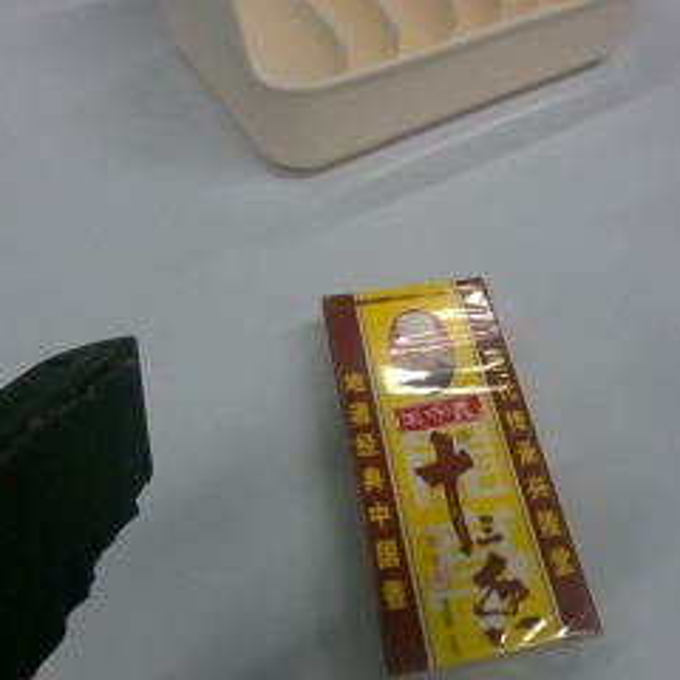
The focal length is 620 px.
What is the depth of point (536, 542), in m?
0.174
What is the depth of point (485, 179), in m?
0.286
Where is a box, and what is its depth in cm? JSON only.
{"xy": [477, 568], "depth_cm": 17.0}
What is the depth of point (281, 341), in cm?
23.2
